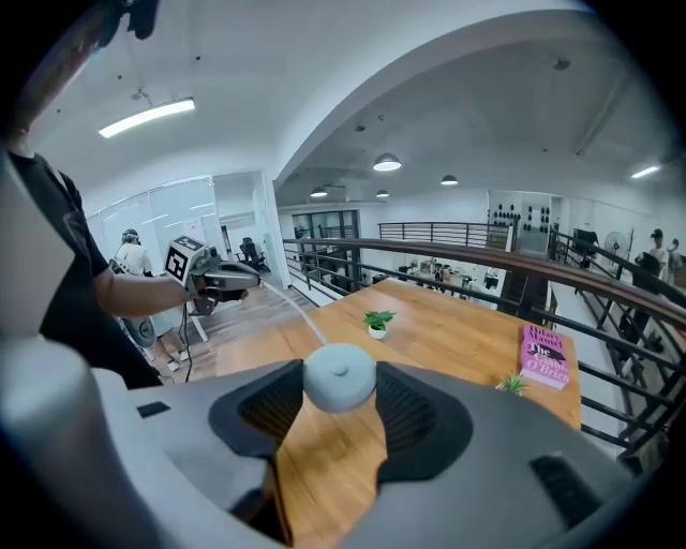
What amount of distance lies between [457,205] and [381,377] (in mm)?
7006

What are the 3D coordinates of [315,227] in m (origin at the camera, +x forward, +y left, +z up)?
(6.389, 1.078, 2.185)

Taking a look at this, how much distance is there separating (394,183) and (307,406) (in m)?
7.481

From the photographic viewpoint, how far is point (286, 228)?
5.701 meters

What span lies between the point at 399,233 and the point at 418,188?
2.222 m

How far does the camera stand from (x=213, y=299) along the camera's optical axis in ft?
0.948

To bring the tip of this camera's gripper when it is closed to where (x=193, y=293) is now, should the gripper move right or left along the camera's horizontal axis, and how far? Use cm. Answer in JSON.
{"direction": "left", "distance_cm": 27.4}

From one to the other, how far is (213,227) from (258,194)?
1.206 meters

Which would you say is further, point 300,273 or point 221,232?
point 300,273

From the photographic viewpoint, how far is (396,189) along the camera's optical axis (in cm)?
609.0

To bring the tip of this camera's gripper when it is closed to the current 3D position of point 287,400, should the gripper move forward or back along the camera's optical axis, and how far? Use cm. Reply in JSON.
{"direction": "back", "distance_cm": 3.0}

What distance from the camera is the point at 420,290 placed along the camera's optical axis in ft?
2.713

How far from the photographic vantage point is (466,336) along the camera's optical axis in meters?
0.465

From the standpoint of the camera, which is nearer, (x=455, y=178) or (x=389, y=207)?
(x=455, y=178)

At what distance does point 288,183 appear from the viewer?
16.180 feet

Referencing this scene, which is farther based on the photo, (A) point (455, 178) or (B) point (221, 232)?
(A) point (455, 178)

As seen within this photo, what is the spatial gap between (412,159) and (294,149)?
4.925 m

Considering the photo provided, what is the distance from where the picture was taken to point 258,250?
16.066ft

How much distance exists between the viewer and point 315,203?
557.5cm

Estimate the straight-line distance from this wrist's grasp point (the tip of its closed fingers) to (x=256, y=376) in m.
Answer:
0.053

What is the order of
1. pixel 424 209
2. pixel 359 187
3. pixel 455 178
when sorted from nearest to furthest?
pixel 455 178 < pixel 359 187 < pixel 424 209

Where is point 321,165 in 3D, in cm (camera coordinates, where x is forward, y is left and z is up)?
(478.1, 71.1, 391.3)

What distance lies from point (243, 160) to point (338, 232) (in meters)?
5.013

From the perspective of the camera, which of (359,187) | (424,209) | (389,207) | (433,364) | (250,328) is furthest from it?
(389,207)

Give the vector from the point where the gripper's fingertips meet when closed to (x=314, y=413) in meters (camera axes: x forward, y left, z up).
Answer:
(0.207, 0.057, -0.253)

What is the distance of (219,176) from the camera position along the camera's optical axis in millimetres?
2082

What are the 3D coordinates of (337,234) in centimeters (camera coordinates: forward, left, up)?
(696.4, 21.9, 207.0)
